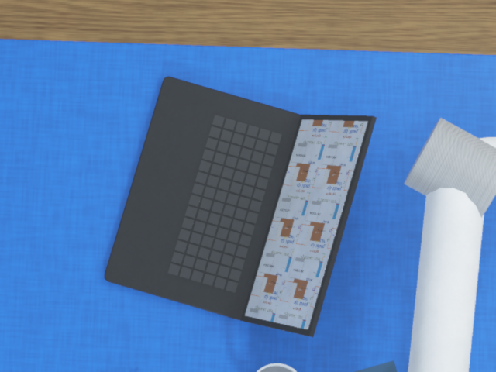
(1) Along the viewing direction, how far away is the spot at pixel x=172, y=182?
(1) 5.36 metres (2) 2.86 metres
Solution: 2
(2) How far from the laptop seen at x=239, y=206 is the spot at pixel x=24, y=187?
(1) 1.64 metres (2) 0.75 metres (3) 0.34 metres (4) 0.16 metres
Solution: 3
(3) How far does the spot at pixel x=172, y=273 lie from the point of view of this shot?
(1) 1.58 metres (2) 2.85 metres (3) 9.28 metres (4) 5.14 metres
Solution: 2
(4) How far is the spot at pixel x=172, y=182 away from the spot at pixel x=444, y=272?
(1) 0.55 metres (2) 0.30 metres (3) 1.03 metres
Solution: 1
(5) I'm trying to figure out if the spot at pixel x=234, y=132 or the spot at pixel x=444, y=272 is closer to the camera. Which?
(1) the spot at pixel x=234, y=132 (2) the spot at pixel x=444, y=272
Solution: 2
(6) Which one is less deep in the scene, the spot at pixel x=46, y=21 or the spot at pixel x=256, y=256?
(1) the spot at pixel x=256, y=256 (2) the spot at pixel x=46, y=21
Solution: 1
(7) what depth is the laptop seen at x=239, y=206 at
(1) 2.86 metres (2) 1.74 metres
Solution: 1
